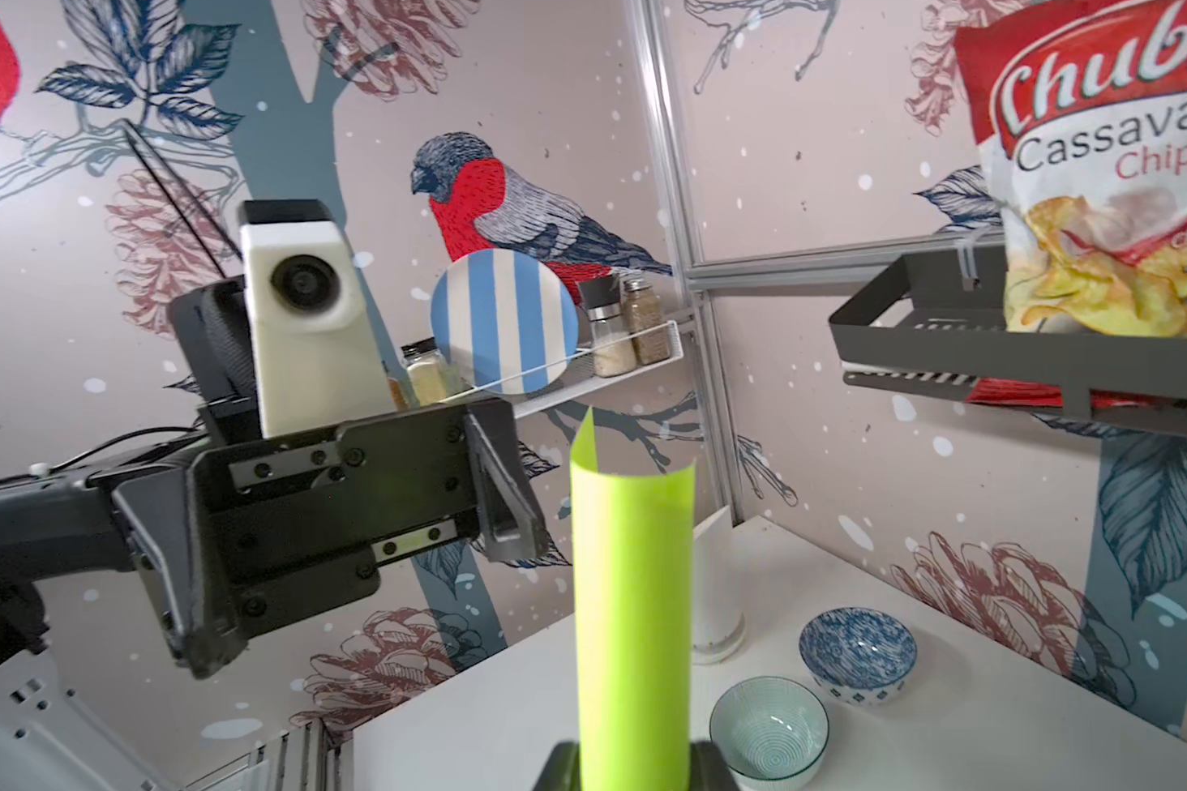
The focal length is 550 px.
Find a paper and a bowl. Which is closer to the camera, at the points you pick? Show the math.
Paper: at (630, 513), depth ≈ 7.1 cm
Bowl: at (857, 645), depth ≈ 63.5 cm
Depths: 7.1 < 63.5
Closer: paper
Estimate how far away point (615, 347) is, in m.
0.776
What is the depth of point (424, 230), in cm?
72.5
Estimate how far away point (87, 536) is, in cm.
29.5
